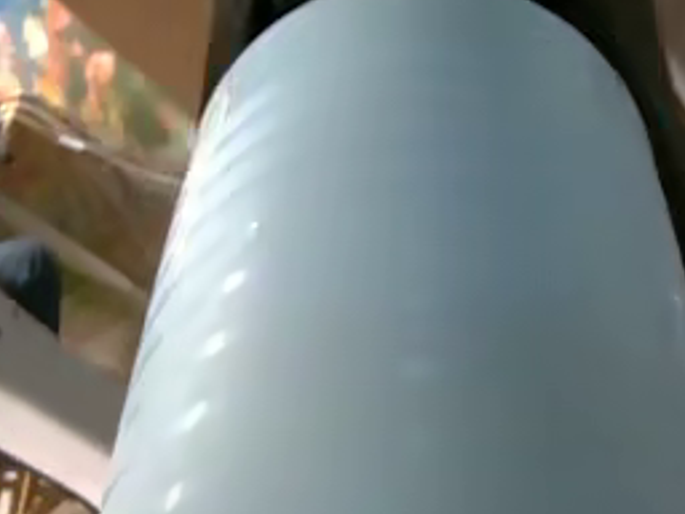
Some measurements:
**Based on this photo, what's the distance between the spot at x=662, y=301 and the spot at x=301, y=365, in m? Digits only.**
0.036

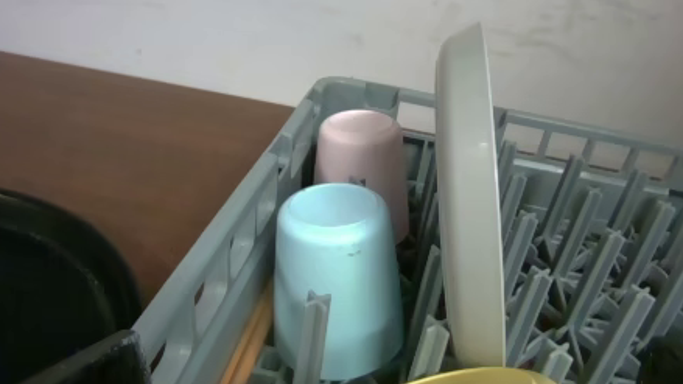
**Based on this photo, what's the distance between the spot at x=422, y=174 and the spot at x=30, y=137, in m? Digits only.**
0.369

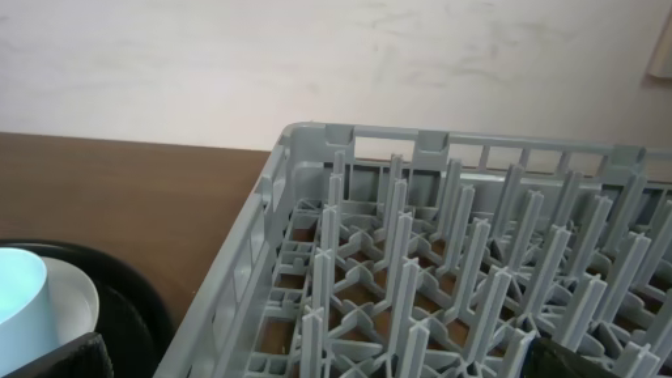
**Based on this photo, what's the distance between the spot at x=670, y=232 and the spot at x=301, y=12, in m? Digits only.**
0.447

